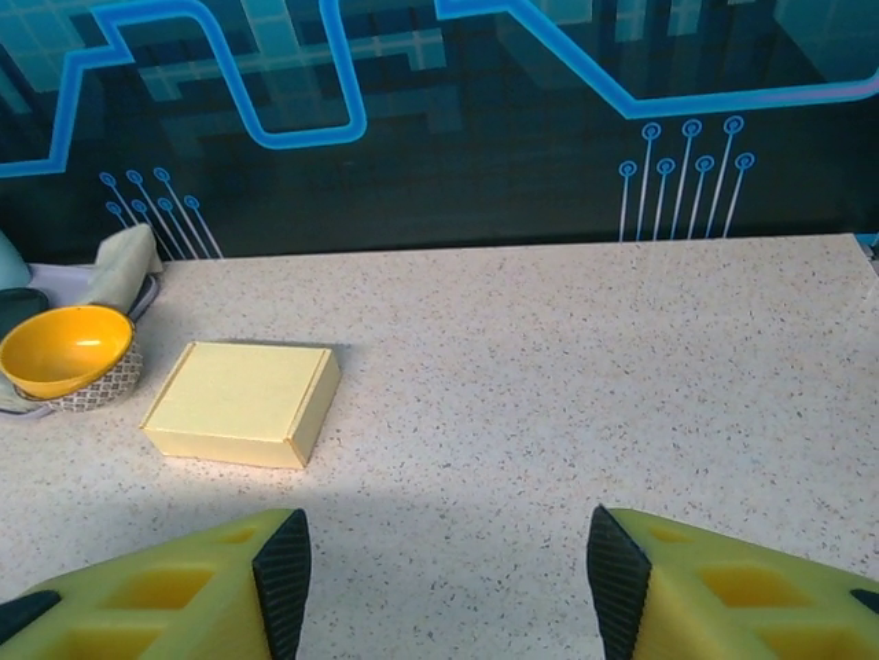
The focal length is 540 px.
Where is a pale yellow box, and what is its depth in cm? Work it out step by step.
Pixel: (249, 404)
Edges: (157, 399), (327, 409)
Span in pixels = sqrt((327 - 157)^2 + (409 - 399)^2) = 170 px
Real span: about 15.7 cm
Distance from the camera = focal length * real span / span in pixels = 540 * 15.7 / 170 = 49.9 cm
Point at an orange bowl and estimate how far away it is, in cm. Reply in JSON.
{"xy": [62, 349], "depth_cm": 54.0}
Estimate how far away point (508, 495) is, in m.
0.423
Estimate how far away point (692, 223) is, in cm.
58.2
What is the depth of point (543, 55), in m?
0.478
